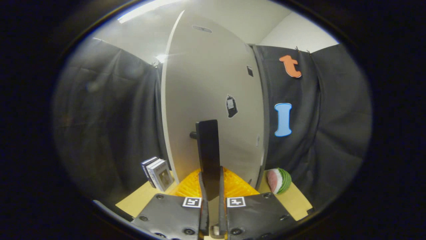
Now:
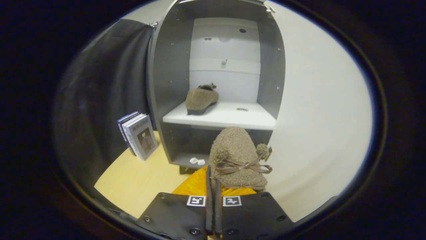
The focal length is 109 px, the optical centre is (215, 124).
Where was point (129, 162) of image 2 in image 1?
[150, 192]
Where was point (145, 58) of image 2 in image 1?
[155, 105]
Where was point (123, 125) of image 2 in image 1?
[148, 167]
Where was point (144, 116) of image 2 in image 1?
[163, 160]
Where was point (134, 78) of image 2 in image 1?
[147, 123]
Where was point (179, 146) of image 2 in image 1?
hidden
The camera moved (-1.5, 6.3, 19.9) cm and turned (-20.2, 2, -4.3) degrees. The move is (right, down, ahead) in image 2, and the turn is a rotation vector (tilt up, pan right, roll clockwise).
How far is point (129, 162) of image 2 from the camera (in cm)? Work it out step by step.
Same point in image 1: (150, 192)
Lens distortion: too large to triangulate
Estimated depth ≈ 44.7 cm
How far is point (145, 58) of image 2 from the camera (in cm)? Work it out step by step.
Same point in image 1: (155, 105)
Lens distortion: too large to triangulate
Estimated depth ≈ 60.8 cm
